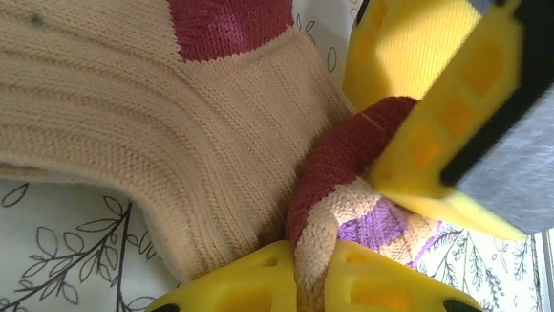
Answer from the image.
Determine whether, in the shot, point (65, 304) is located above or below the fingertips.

below

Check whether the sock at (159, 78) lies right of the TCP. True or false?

false

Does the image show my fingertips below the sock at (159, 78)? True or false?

true

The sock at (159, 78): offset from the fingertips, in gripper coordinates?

left by 3.5 cm, up by 4.4 cm, forward by 1.3 cm

